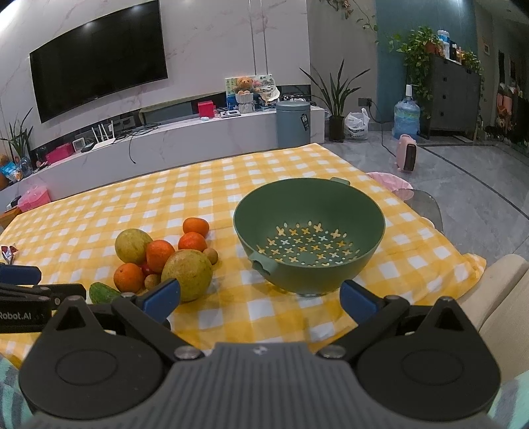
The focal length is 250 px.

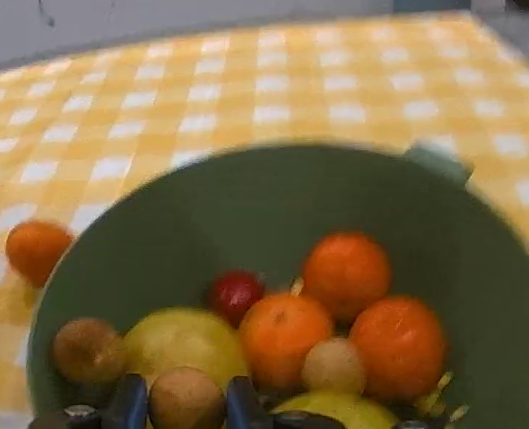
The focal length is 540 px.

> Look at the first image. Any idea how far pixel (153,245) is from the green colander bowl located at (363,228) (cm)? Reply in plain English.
Roughly 29cm.
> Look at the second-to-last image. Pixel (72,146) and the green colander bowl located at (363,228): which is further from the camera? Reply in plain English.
Pixel (72,146), it's more distant.
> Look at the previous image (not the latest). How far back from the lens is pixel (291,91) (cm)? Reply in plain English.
196cm.
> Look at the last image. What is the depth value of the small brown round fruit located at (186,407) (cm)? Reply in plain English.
Looks like 14cm.
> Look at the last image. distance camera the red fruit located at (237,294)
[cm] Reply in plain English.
About 27cm from the camera.
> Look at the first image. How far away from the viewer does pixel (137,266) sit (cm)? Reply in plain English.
32cm from the camera.
